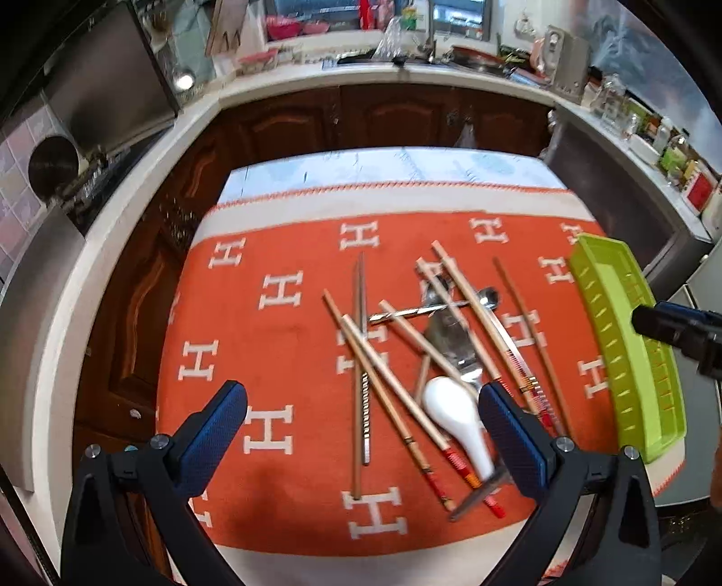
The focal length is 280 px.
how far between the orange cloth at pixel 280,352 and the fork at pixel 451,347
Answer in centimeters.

approx. 16.2 centimeters

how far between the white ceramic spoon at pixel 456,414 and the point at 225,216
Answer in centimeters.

approx. 40.3 centimeters

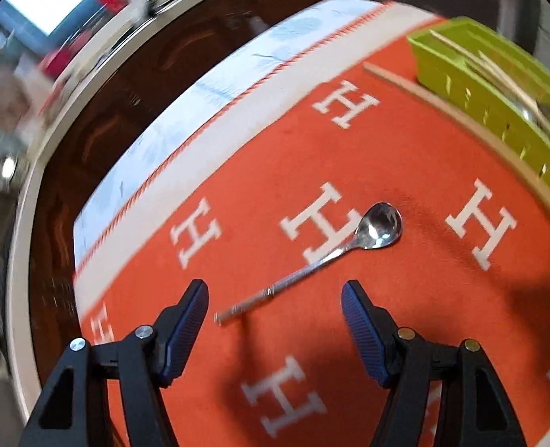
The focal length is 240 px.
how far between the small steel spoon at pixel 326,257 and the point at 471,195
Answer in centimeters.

approx. 11.0 centimeters

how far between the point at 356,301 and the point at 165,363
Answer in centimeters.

approx. 8.0 centimeters

